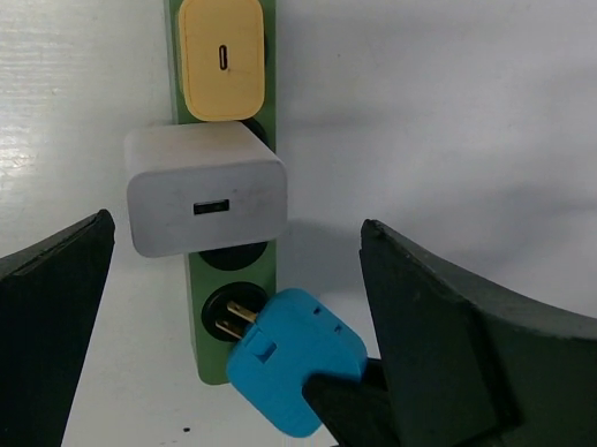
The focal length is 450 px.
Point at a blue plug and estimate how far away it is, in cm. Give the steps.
Location: (295, 340)
Edge pixels: (245, 398), (324, 306)
Apparent size = sqrt((324 - 245)^2 + (398 - 306)^2) = 121 px
True size: about 6.3 cm
Depth = focal length * true size / apparent size = 450 * 6.3 / 121 = 23.4 cm
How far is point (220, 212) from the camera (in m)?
0.153
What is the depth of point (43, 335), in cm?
10.1
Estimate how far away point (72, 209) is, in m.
0.229
